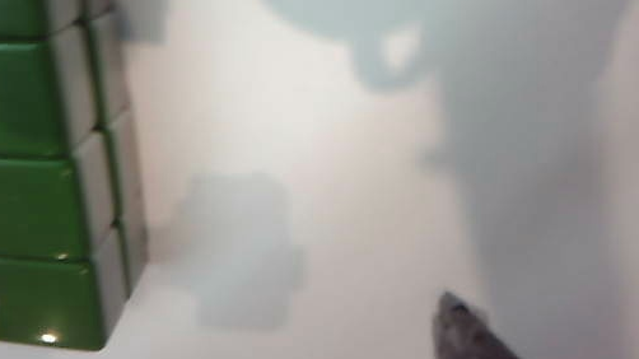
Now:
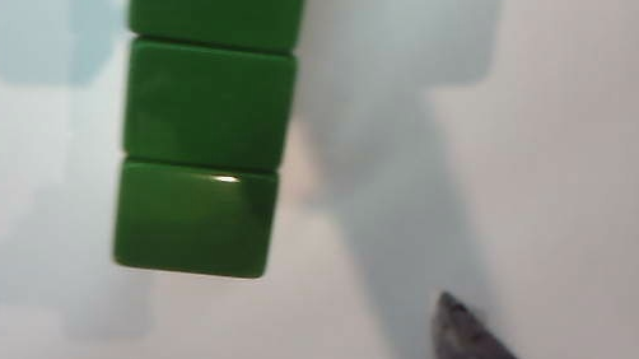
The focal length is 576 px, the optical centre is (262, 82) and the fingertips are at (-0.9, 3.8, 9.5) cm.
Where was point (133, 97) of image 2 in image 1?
out of view
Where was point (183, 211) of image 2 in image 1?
[17, 297]
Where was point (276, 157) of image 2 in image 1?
[82, 249]
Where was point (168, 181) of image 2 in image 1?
out of view
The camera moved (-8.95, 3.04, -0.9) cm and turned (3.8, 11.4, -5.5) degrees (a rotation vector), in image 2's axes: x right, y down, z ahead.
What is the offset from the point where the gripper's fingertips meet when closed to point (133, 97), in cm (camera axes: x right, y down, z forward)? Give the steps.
Match in image 1: out of view, so can't triangulate
Depth by eye ≈ 14.9 cm
Right of the camera = (x - centre x) · depth / focal length = (133 - 262) · 14.9 / 576 = -3.3 cm
Down from the camera = (y - centre y) · depth / focal length = (97 - 82) · 14.9 / 576 = 0.4 cm
From the fingertips = (right, down, depth) - fingertips = (-3.3, 0.4, 14.9) - (-0.9, 3.8, 9.5) = (-2.4, -3.4, 5.4) cm
Between the fingers? no
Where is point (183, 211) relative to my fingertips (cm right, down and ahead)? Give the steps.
Match in image 1: (17, 297)
Lens distortion: small
With the camera's turn undone = (17, 297) rotated by (-3.8, -11.4, 5.5) degrees = (-169, 337)
Shift in x = -169 - 183 = -352 px
Pixels from centre = -169 - 262 = -431 px
Depth = (focal length · move right - pixels from centre · move ahead) / shift = (576 · (-8.95) - (-431) · (-0.9)) / (-352) = (-5155.2 - 387.9) / (-352) = -5543.1 / (-352) = 15.7 cm
Right of the camera = (x - centre x) · depth / focal length = (183 - 262) · 15.7 / 576 = -2.2 cm
Down from the camera = (y - centre y) · depth / focal length = (211 - 82) · 15.7 / 576 = 3.5 cm
From the fingertips = (right, down, depth) - fingertips = (-2.2, 3.5, 15.7) - (-0.9, 3.8, 9.5) = (-1.3, -0.3, 6.2) cm
Between the fingers? no
